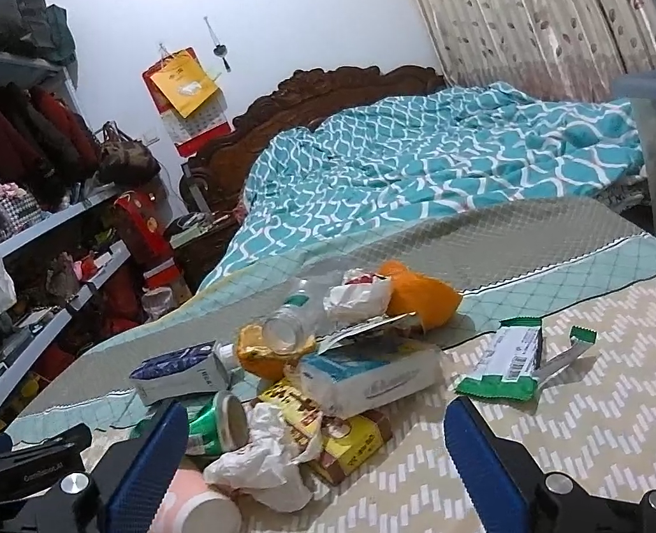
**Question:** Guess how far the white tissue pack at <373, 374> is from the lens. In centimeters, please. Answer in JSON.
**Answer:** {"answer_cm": 26.7}

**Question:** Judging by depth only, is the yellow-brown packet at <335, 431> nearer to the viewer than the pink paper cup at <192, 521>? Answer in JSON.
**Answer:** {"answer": false}

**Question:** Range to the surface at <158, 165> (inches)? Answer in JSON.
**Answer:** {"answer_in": 88.6}

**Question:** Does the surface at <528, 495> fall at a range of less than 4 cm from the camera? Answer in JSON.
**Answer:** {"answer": false}

